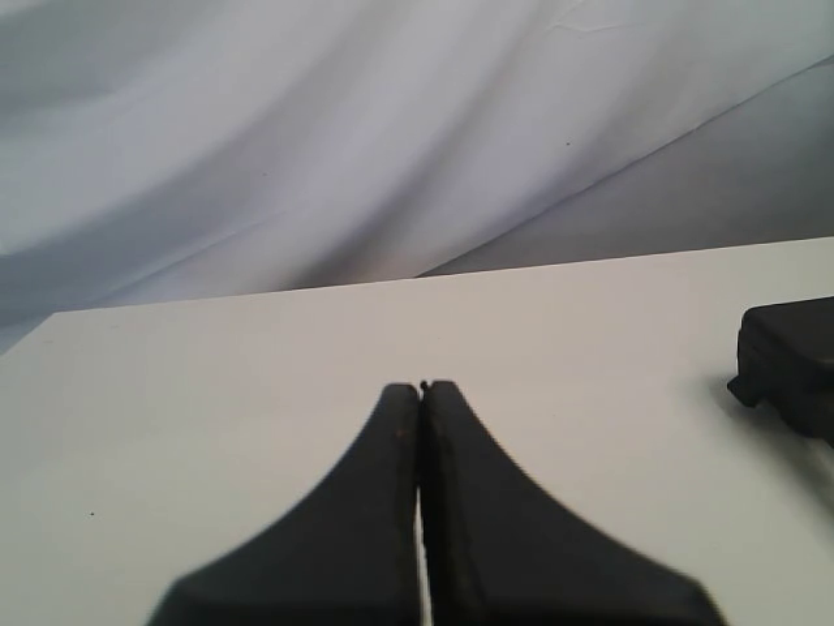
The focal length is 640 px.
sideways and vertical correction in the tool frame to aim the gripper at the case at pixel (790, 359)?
0.231 metres to the right, 0.113 metres down
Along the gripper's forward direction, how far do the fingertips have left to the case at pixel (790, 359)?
About 0.259 metres
